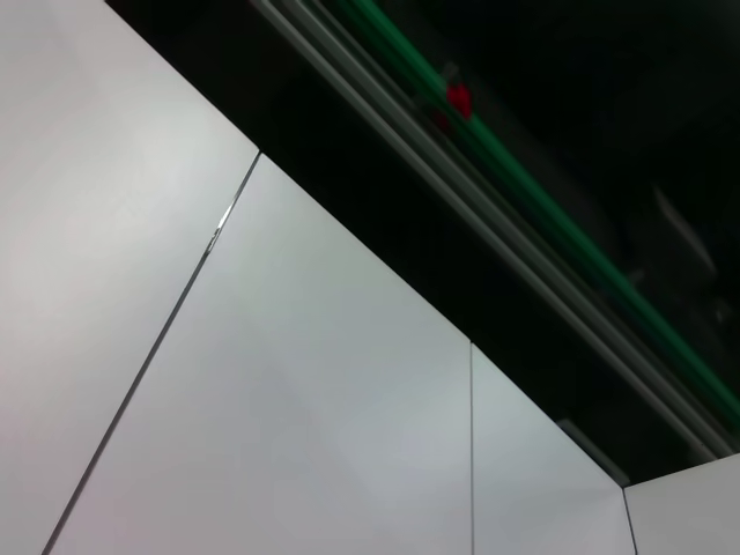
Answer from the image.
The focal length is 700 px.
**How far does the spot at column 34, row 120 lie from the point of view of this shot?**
Roughly 63 centimeters.

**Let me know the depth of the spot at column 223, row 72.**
Roughly 228 centimeters.

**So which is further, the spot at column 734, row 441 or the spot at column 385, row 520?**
The spot at column 734, row 441.

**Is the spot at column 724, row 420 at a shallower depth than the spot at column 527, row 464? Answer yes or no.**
No.

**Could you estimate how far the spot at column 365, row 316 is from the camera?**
Roughly 85 centimeters.

